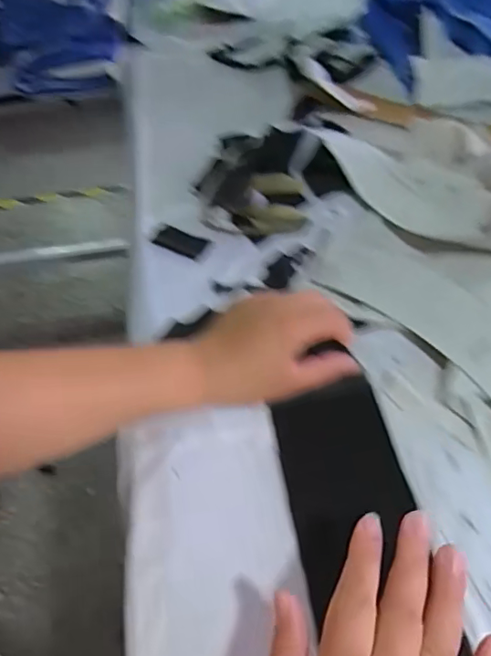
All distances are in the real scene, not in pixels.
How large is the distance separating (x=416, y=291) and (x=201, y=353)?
18.1 centimetres

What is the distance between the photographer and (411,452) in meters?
0.358

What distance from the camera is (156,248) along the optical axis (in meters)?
0.495

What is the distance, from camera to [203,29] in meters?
0.802

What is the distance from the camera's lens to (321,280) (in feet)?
1.509

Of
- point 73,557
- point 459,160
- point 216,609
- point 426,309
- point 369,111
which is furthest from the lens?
point 73,557

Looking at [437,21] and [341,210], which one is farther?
[437,21]

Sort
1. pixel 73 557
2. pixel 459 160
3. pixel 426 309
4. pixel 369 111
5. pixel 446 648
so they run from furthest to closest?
pixel 73 557, pixel 369 111, pixel 459 160, pixel 426 309, pixel 446 648

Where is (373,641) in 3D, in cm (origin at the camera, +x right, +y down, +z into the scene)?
(5.7, 13.9, 23.3)

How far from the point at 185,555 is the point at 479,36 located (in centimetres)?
67.0

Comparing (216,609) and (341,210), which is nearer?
(216,609)

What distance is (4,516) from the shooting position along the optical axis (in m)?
1.218

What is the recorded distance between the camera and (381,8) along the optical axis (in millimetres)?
719

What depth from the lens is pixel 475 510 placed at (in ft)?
1.085

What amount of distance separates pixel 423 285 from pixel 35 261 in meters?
1.467

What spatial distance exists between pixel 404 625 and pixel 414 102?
0.576 metres

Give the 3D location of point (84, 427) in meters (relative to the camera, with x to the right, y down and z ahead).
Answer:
(-0.105, 0.065, 0.343)

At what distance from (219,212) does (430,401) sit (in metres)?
0.264

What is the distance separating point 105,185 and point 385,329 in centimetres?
190.7

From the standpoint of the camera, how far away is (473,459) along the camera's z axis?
13.77 inches

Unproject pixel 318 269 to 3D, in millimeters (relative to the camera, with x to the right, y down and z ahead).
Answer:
(66, -53, 470)

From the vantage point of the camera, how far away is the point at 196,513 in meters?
0.342

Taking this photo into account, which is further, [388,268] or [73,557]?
[73,557]
